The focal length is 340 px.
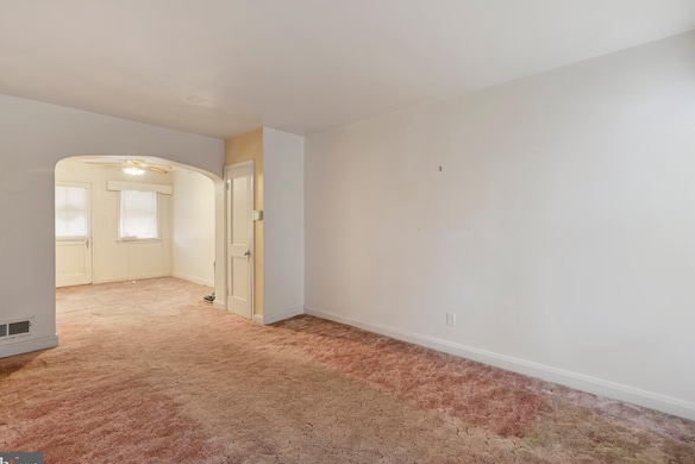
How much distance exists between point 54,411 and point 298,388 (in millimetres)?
1755

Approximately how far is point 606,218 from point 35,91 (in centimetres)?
529

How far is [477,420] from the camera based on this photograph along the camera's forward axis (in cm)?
237

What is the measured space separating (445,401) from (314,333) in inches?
76.0

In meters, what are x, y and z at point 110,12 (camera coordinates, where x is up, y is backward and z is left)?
(1.35, -2.01, 1.46)

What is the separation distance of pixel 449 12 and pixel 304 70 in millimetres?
1254

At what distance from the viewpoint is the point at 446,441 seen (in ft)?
7.03

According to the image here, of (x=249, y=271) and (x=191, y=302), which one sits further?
(x=191, y=302)

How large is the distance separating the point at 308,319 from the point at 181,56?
3.49m

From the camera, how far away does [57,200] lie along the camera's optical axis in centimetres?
686

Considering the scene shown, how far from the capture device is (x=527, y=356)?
3076 mm

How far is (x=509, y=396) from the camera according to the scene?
2.69 metres

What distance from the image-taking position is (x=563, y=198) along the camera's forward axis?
2.86m

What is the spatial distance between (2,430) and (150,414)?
0.87 metres

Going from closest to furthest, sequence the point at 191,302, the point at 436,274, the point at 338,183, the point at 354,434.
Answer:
the point at 354,434, the point at 436,274, the point at 338,183, the point at 191,302

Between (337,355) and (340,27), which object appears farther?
(337,355)

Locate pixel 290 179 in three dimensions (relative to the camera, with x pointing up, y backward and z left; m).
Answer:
(0.78, -4.88, 0.83)

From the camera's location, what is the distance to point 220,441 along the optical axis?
2.12 metres

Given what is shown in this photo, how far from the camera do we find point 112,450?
2010mm

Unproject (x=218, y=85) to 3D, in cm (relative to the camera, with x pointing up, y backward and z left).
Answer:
(137, -308, 121)

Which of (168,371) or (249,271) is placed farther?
(249,271)

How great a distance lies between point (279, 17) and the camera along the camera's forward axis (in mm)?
2079

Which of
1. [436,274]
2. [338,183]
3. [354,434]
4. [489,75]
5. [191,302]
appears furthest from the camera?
[191,302]
